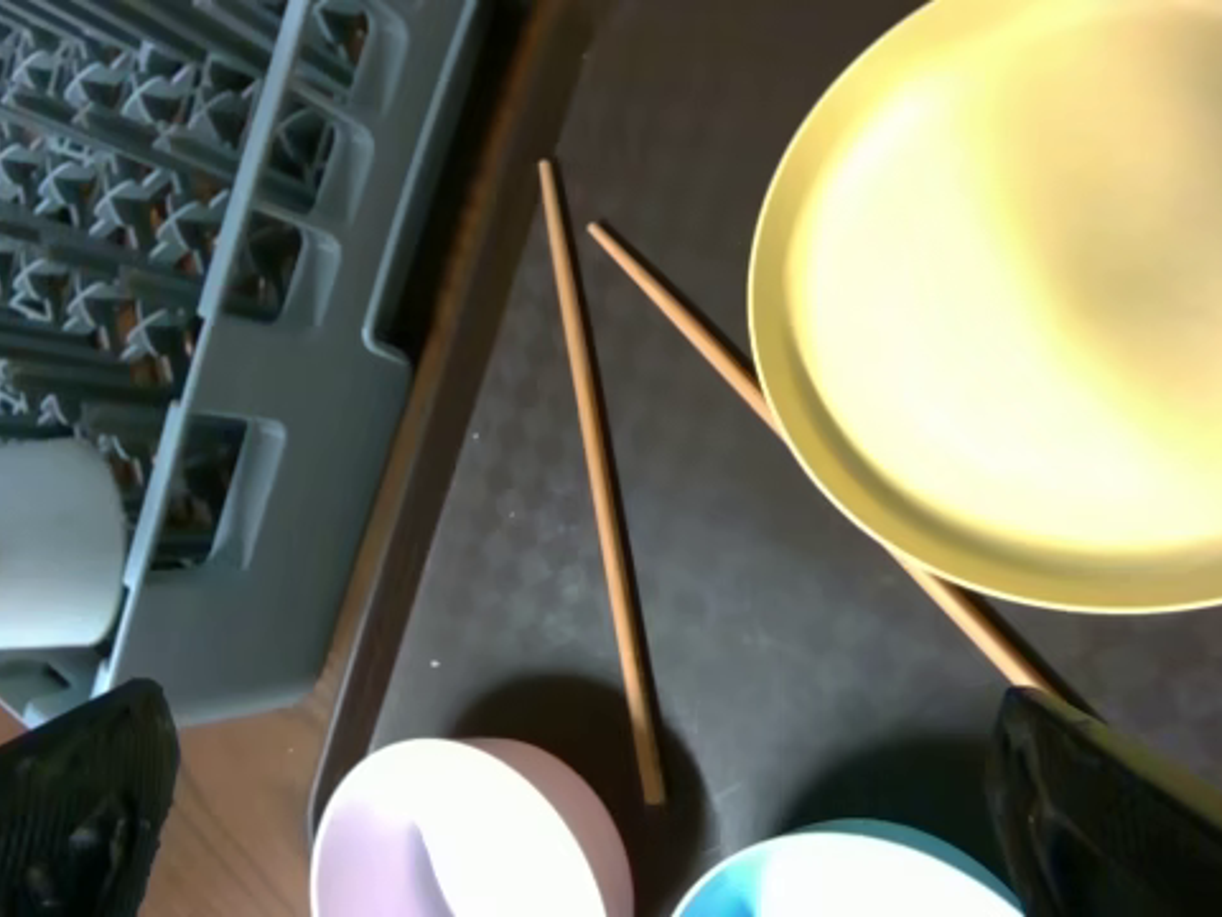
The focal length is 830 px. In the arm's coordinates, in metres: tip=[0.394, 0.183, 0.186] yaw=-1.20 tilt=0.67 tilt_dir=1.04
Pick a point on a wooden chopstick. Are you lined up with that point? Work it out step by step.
Wooden chopstick: pixel (596, 454)
Where the gripper would land if lowered vertically: (837, 608)
Gap right in the picture: about -0.083 m
Gap up in the picture: about 0.052 m
Picture right, in the arm's axes = (cos(yaw), sin(yaw)) = (cos(-1.20), sin(-1.20)) = (0.362, -0.932)
Picture up, in the arm's axes = (-sin(yaw), cos(yaw)) = (0.932, 0.362)
Move = gap right * picture right + gap up * picture up = -0.083 * (0.362, -0.932) + 0.052 * (0.932, 0.362) = (0.018, 0.096) m
Target = tip + move = (0.394, 0.183) + (0.018, 0.096) = (0.412, 0.279) m
Length of the move = sqrt(0.018^2 + 0.096^2) = 0.098 m
Lined up (within 0.02 m)? 0.098 >= 0.02, so no
